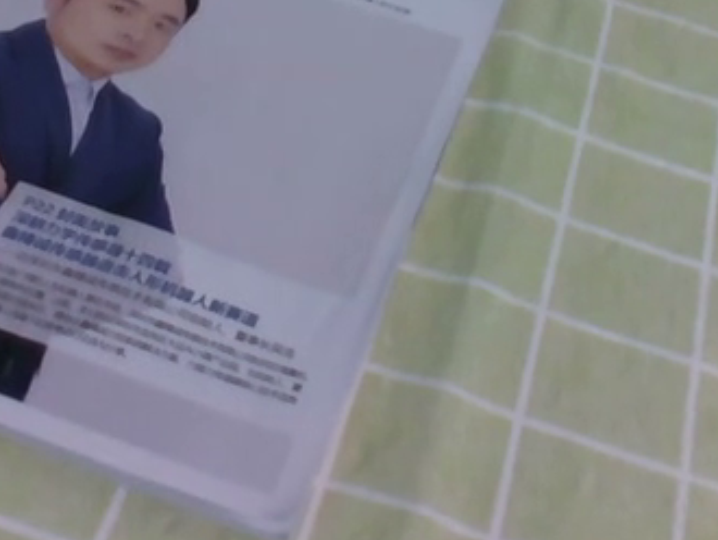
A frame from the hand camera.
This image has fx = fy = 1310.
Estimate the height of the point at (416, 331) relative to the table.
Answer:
About 0.0 cm
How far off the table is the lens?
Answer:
About 31.3 cm
